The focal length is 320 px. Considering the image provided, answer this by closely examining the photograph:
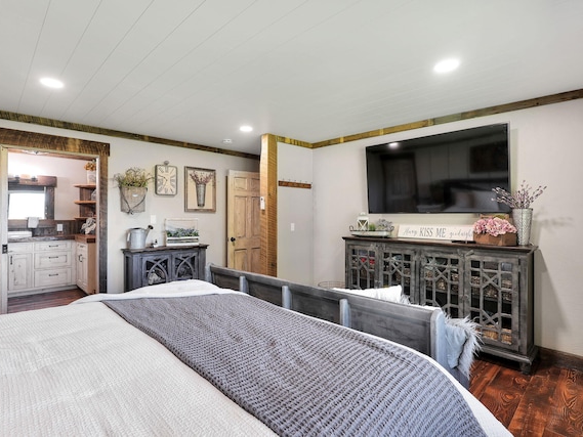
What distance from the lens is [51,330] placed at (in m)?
1.45

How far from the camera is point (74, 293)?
5.04m

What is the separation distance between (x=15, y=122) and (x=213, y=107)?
2.12 metres

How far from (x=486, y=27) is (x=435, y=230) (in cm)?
213

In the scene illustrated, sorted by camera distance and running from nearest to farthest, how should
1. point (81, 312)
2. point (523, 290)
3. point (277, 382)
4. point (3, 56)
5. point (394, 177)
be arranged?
1. point (277, 382)
2. point (81, 312)
3. point (3, 56)
4. point (523, 290)
5. point (394, 177)

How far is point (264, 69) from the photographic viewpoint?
2328 millimetres

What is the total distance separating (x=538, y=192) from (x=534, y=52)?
137cm

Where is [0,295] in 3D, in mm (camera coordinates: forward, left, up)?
(3200, 2996, -791)

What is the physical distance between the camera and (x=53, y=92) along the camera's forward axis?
270 centimetres

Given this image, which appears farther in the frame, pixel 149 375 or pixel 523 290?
pixel 523 290

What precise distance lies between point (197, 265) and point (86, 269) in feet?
6.36

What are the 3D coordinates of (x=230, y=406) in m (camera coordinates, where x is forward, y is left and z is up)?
(0.89, 0.17, -0.53)

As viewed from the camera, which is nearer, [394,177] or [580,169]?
[580,169]

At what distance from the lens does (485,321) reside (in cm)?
290

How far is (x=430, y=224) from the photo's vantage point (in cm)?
368

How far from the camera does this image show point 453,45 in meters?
2.05

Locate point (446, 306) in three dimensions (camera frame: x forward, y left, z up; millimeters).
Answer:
(3114, -1465, -837)

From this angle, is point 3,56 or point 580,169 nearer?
point 3,56

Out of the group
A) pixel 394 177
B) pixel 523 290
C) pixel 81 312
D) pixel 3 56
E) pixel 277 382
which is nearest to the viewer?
pixel 277 382

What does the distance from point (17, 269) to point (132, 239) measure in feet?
7.97

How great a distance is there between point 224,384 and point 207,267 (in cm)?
181

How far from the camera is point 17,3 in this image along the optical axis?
5.20ft

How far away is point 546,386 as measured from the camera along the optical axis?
2.57 meters
